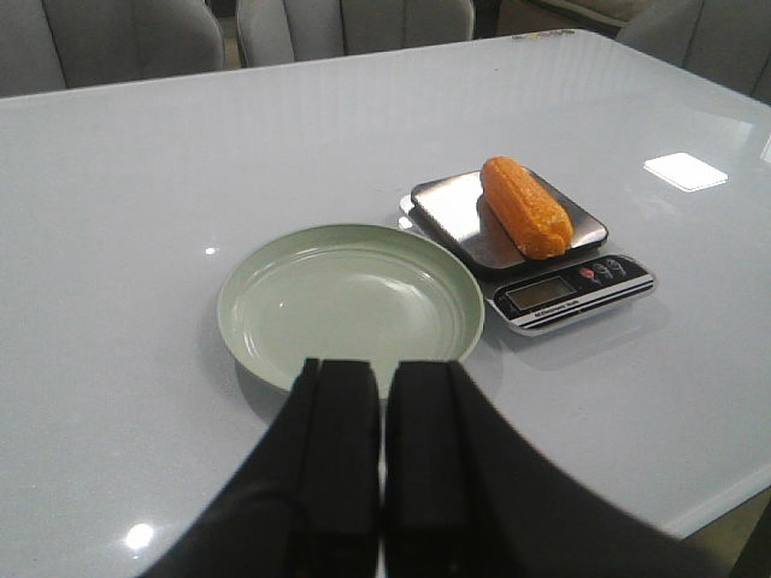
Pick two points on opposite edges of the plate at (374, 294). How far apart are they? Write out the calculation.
Actual size ≈ 19.4 cm
Edges: (220, 298), (484, 320)
Size in pixels = √((484 - 220)² + (320 - 298)²) = 265 px
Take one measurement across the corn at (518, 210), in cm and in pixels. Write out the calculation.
Actual size ≈ 4.5 cm
Edges: (501, 223), (547, 191)
Size in pixels = √((547 - 501)² + (223 - 191)²) = 56 px
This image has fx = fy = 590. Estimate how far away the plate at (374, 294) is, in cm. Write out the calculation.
Depth = focal length × actual size / size in pixels = 590 × 19.4 / 265 = 43.2 cm
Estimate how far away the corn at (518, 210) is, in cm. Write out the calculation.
Depth = focal length × actual size / size in pixels = 590 × 4.5 / 56 = 47.4 cm
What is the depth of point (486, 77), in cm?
89.8
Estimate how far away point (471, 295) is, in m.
0.455
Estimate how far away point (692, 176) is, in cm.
67.8
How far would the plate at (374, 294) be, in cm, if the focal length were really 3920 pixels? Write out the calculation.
Depth = focal length × actual size / size in pixels = 3920 × 19.4 / 265 = 287.0 cm
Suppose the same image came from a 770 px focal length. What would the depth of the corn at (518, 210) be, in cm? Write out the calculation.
Depth = focal length × actual size / size in pixels = 770 × 4.5 / 56 = 61.9 cm
